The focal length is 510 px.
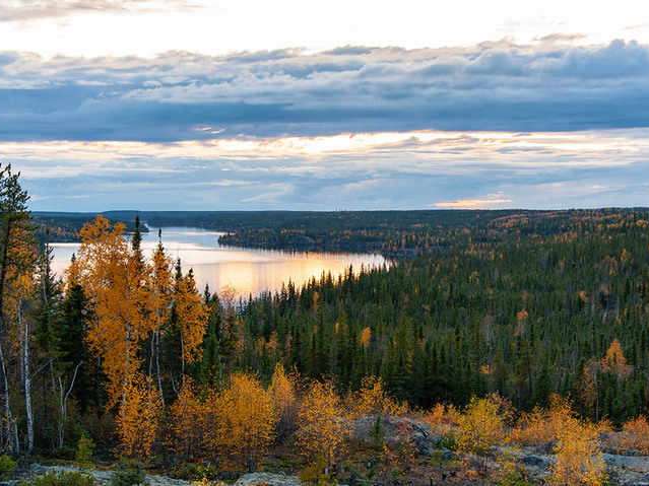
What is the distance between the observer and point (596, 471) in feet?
131

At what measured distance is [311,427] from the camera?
1556 inches

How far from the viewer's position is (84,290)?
42.1m

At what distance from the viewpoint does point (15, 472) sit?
2647cm

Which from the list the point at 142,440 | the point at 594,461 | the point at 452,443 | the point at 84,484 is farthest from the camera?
the point at 452,443

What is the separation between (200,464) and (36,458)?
1021cm

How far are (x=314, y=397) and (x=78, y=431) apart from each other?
18.2 m

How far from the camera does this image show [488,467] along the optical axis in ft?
142

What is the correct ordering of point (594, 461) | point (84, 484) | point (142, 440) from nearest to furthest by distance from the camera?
1. point (84, 484)
2. point (142, 440)
3. point (594, 461)

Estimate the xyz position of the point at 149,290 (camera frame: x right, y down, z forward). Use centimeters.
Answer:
(-1220, 334, 3586)

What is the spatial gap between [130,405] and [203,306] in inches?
387

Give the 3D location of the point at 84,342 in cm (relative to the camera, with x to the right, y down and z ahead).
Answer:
(-1948, 810, 4171)

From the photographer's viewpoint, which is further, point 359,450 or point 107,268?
point 359,450

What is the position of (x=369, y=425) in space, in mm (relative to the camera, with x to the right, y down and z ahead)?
(4496, 18396, 51586)

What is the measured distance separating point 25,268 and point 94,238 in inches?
181

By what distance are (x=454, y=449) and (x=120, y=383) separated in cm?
3126

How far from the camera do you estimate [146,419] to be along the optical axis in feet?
108

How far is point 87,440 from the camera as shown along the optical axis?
110 ft

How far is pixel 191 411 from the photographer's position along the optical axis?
36.6 metres

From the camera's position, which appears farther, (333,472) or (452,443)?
(452,443)

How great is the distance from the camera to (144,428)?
3270cm

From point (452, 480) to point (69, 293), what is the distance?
34609mm

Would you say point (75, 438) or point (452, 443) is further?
point (452, 443)
